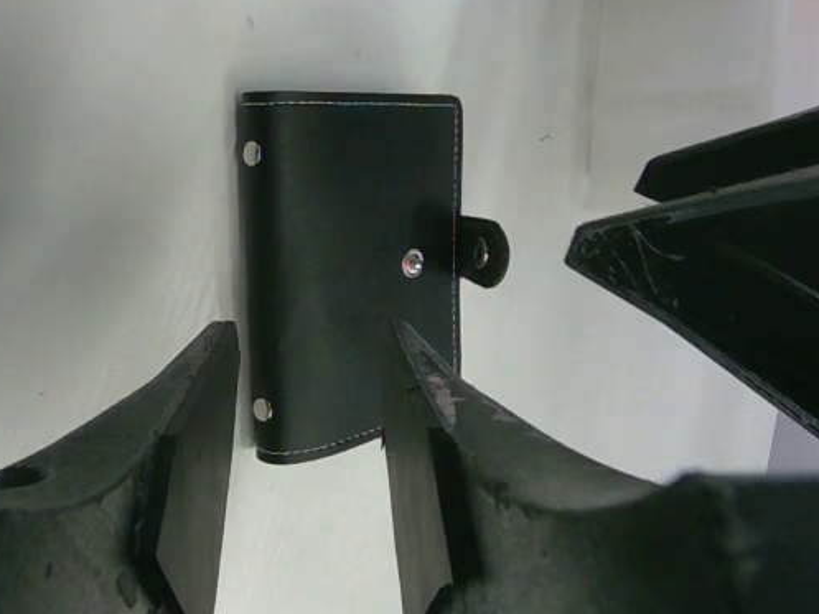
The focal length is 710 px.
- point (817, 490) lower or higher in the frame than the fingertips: lower
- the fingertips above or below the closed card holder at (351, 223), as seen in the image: below
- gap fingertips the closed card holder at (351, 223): 67 mm
